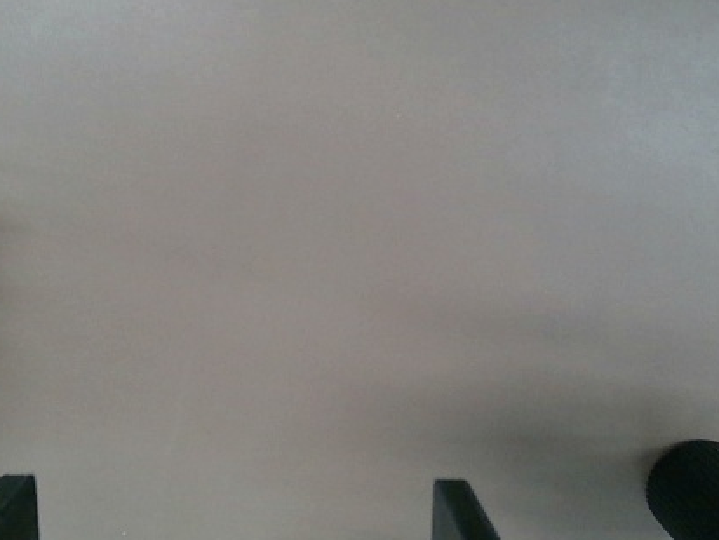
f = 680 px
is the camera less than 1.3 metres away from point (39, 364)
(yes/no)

Yes

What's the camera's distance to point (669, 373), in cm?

63.2 centimetres

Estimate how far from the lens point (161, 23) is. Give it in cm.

52.7 centimetres

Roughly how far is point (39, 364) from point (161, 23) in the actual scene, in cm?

32.1 centimetres

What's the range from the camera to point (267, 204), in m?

0.569 metres

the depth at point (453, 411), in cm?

62.6 centimetres

